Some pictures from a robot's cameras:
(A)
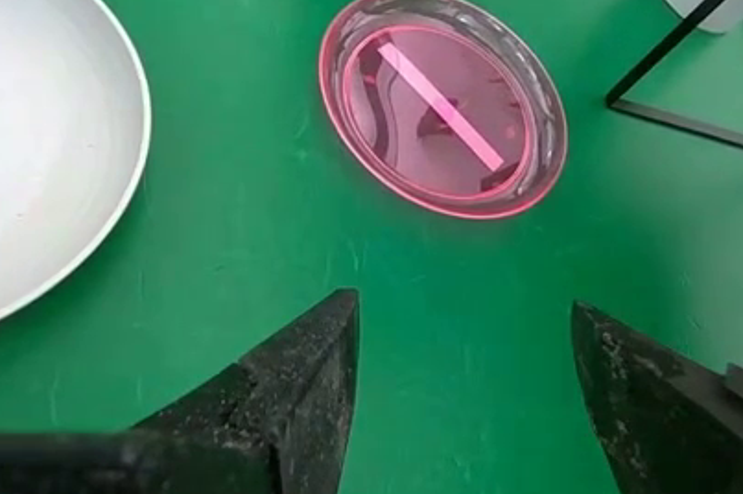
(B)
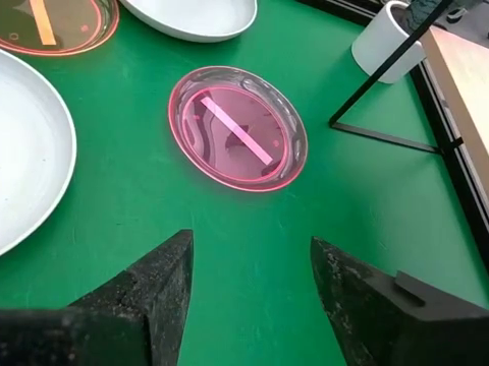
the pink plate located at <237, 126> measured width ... 0.154 metres
